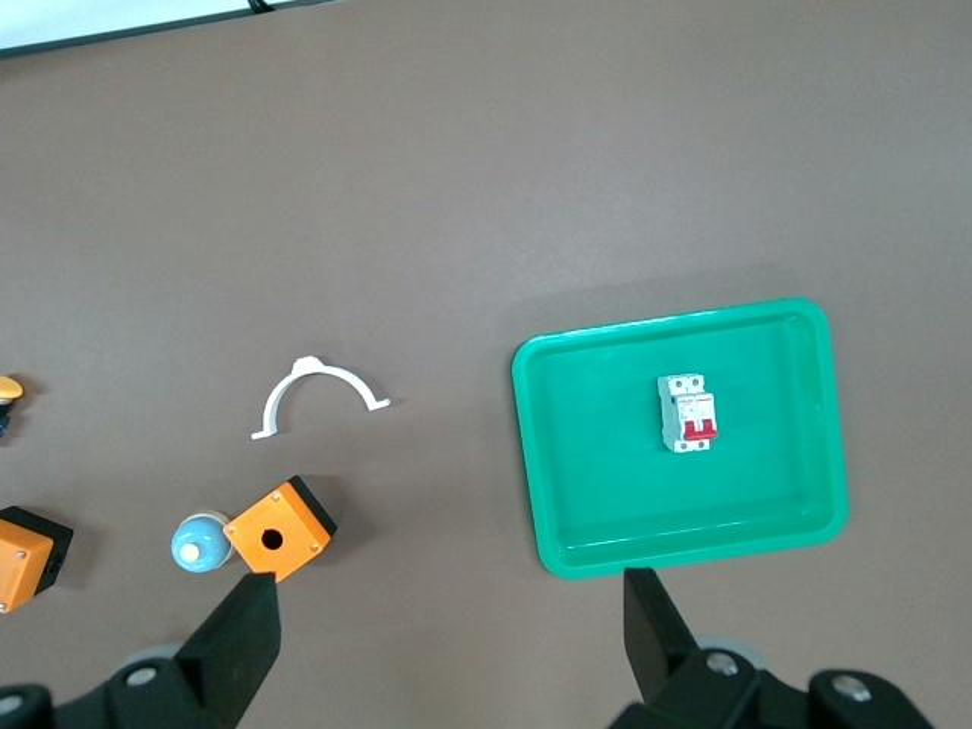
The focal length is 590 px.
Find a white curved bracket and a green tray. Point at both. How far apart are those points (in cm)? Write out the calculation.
White curved bracket: at (309, 365), depth ~ 62.4 cm
Green tray: at (618, 501), depth ~ 64.6 cm
Offset across the image ~ 36.6 cm
Depth offset = 64.6 - 62.4 = 2.2 cm
Straight-line distance = sqrt(offset across the image**2 + depth offset**2) = sqrt(36.6**2 + 2.2**2) = 36.7 cm
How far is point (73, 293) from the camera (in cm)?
63.6
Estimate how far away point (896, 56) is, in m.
0.611
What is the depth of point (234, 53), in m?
0.618
